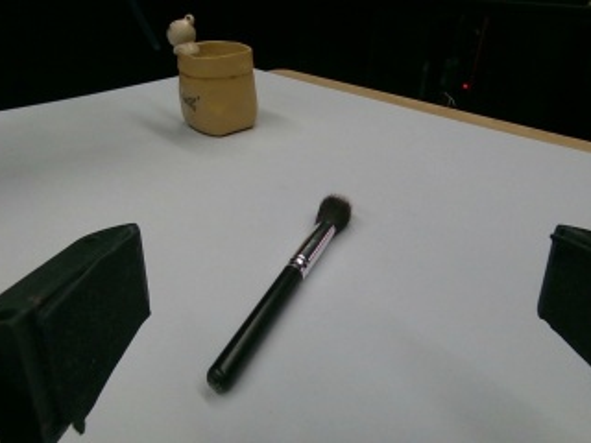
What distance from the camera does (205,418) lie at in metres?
0.156

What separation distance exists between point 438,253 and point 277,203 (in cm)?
11.6

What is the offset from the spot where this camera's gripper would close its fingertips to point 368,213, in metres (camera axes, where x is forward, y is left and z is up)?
(0.165, -0.039, 0.012)

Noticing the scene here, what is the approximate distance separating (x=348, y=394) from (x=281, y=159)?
0.757 feet

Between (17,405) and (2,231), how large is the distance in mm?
261

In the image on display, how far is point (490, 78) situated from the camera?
176.4cm

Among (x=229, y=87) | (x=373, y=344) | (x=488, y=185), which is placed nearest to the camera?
(x=373, y=344)

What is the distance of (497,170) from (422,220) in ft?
0.372

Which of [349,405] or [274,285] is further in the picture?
[274,285]

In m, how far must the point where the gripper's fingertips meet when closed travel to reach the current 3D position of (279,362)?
0.087

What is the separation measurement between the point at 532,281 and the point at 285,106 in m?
0.347

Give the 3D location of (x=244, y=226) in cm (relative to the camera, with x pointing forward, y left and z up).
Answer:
(26.7, 3.3, -0.3)

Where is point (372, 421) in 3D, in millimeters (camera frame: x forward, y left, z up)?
(152, -29, -77)

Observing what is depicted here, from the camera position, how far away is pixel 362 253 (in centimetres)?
23.9

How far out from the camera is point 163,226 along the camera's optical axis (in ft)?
0.882

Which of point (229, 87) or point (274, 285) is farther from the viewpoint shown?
point (229, 87)

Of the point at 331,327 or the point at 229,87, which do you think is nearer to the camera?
the point at 331,327

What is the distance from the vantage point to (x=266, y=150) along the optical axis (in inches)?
14.66

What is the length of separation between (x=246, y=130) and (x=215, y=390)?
298mm

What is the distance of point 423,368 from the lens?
172 mm

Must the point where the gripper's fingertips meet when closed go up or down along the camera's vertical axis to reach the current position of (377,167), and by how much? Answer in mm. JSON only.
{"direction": "up", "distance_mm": 53}

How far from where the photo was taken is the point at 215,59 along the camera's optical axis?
364mm

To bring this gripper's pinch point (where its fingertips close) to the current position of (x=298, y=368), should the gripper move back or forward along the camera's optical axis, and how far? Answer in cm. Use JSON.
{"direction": "forward", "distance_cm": 6.1}

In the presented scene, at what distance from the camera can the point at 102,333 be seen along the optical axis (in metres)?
0.071

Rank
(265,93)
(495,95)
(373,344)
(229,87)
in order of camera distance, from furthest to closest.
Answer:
(495,95) > (265,93) > (229,87) > (373,344)

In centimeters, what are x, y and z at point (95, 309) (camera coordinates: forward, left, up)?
(6.9, 3.4, -1.5)

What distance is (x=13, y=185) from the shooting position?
1.047 ft
